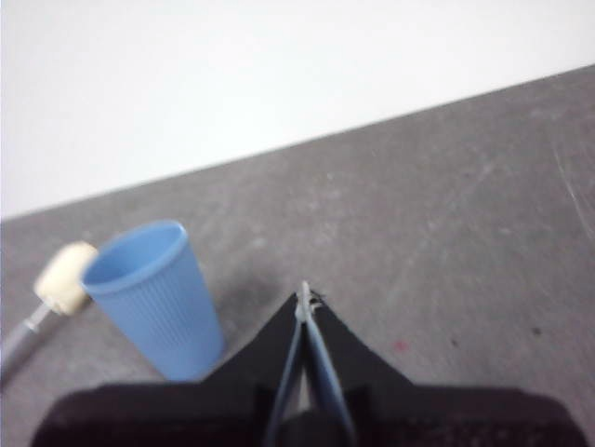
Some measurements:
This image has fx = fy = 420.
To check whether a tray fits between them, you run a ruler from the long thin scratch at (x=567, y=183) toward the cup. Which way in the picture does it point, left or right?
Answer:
left
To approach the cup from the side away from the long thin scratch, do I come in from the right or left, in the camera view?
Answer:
left
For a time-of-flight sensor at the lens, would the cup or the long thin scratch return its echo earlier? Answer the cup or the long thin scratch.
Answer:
the cup
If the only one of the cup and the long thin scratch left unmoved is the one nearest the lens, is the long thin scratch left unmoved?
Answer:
no
